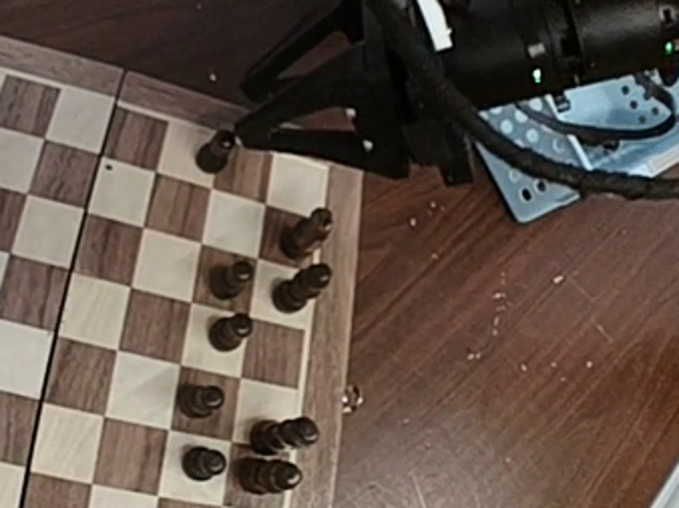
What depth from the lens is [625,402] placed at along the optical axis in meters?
0.463

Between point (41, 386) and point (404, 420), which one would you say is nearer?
point (41, 386)

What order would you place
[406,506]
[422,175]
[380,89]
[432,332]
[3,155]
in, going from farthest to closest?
[422,175] → [432,332] → [406,506] → [3,155] → [380,89]

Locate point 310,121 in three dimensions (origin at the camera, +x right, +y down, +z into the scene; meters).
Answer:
(-0.016, -0.075, 0.377)

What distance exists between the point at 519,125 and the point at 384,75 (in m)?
0.195

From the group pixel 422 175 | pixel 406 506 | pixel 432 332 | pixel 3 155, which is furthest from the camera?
pixel 422 175

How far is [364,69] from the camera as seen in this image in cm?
25.7

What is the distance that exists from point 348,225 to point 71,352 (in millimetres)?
163

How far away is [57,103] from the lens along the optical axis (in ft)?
1.021

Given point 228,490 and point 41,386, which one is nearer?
point 41,386

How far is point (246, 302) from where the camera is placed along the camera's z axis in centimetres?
32.6

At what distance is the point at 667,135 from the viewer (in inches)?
19.53

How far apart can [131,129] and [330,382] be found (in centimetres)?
16.2

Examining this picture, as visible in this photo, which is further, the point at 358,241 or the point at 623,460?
the point at 623,460

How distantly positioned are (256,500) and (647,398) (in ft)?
1.074

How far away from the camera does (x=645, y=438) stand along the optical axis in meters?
0.462

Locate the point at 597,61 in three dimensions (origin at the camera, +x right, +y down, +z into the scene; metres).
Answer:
(0.106, -0.076, 0.254)

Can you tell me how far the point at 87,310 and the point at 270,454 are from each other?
0.106 m

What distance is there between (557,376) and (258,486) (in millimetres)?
238

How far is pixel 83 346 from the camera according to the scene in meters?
0.282

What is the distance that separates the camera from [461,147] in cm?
26.9

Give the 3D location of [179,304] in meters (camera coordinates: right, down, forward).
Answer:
(-0.075, 0.024, 0.310)

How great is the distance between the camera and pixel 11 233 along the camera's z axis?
0.922 feet
